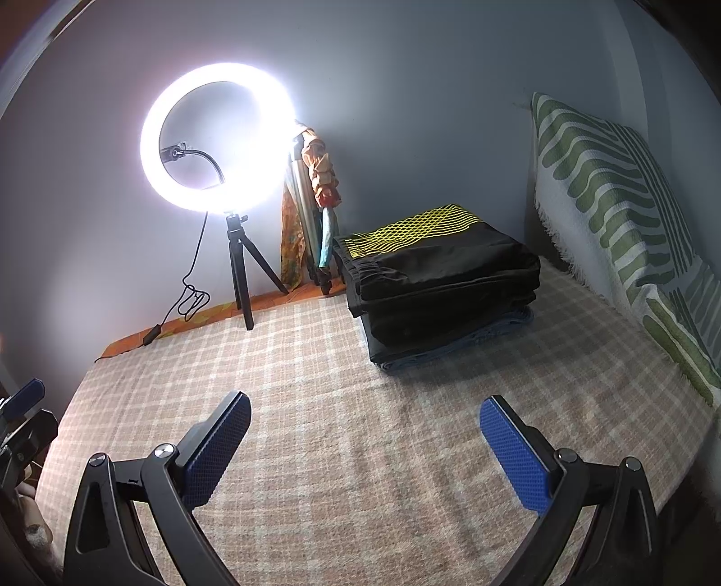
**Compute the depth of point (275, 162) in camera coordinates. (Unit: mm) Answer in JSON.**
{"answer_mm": 416}

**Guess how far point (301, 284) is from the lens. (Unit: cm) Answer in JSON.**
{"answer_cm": 61.7}

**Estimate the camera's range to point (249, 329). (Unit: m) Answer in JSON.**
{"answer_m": 0.503}

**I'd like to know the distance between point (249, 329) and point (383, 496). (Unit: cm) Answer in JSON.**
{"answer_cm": 38.2}

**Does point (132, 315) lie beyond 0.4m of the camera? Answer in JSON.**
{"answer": true}

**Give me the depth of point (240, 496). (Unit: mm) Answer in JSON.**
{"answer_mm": 241}

